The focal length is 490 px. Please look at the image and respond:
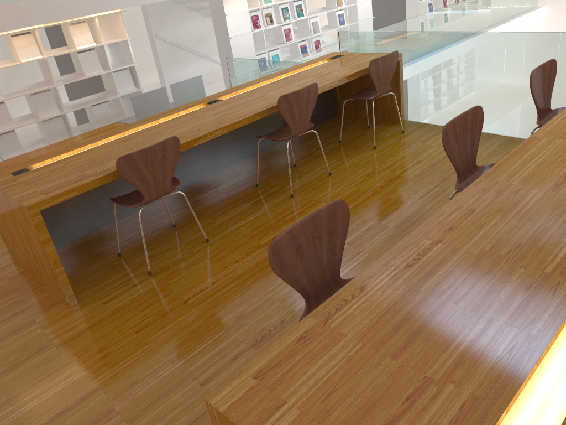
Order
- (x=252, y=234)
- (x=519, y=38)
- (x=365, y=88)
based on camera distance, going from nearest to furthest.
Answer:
(x=252, y=234)
(x=519, y=38)
(x=365, y=88)

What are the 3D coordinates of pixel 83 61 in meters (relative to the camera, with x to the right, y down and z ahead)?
(-2.49, -1.89, 6.12)

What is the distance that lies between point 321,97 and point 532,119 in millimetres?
1850

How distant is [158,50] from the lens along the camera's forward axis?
9.08m

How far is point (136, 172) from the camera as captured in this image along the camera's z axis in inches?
100

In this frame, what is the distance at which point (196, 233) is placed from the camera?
3.11 meters

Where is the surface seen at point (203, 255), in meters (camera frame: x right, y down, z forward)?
(-0.46, 0.25, 2.85)

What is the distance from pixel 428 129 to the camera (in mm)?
4167

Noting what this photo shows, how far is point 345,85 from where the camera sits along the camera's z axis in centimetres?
467

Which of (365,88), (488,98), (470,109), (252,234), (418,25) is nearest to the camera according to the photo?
(470,109)

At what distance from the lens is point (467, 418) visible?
0.97m

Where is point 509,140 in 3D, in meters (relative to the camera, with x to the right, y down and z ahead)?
(1.72, -0.55, 3.71)

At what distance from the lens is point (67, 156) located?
298 centimetres

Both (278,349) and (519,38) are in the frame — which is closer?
(278,349)

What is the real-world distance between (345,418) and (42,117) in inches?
234

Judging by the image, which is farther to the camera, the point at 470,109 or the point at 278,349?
the point at 470,109

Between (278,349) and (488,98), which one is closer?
(278,349)

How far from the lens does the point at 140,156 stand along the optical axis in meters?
2.53

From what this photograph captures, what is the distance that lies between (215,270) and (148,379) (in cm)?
78

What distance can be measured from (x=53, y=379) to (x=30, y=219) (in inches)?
29.8

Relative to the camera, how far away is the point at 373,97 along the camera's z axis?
152 inches

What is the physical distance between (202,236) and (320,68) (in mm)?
1887

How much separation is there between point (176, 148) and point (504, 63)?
248cm
